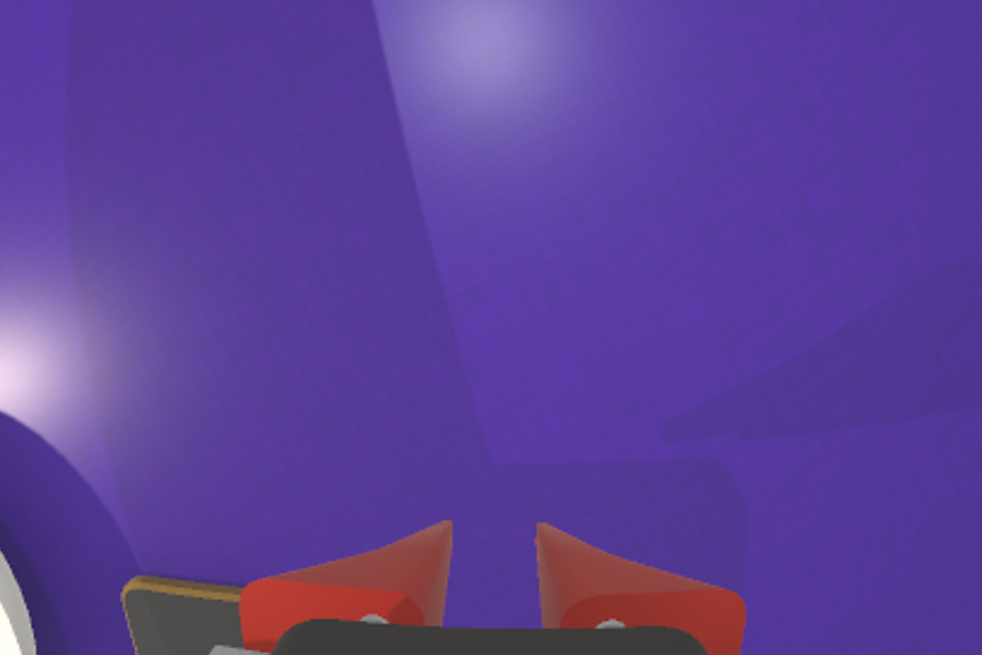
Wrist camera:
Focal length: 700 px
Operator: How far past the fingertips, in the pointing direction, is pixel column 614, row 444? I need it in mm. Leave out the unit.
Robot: 41
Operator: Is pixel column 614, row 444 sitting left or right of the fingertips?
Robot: right
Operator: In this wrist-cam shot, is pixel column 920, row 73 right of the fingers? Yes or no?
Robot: yes
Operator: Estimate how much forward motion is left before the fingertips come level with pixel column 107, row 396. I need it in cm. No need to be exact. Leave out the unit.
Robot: 4
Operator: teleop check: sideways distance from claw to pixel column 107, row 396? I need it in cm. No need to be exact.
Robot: 13 to the left
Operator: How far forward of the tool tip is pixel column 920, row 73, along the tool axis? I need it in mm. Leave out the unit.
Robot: 34
